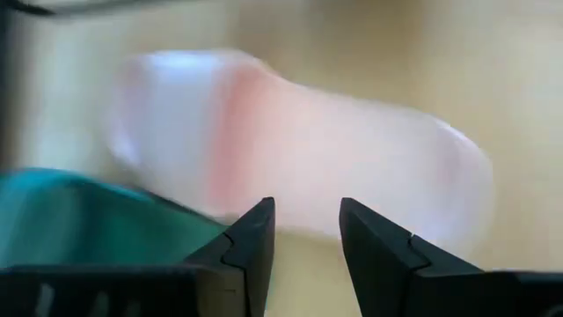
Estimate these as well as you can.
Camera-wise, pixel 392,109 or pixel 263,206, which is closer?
That's pixel 263,206.
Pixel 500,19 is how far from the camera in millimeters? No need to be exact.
The camera is 175 millimeters from pixel 500,19.
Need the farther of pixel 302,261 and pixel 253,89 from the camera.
Pixel 253,89, I'd say.
